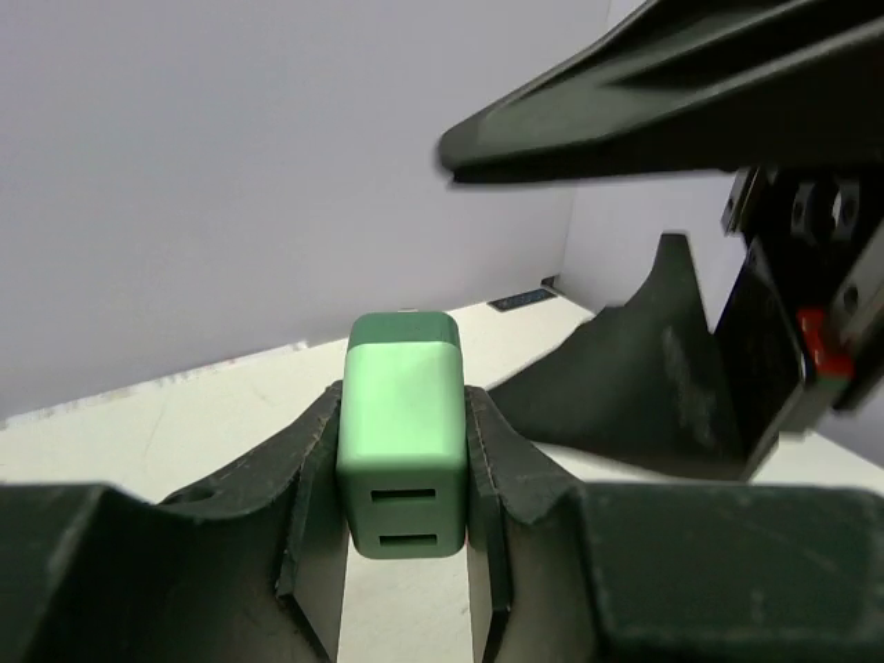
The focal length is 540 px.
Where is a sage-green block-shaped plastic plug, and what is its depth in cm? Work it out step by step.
Location: (404, 417)
Edges: (339, 435), (464, 435)
Apparent size = 464 − 339 = 125 px
Real size ≈ 2.4 cm
Distance from the camera = focal length × real size / apparent size = 540 × 2.4 / 125 = 10.4 cm
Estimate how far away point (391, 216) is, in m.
0.645
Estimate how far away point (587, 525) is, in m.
0.032
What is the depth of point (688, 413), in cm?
15.9
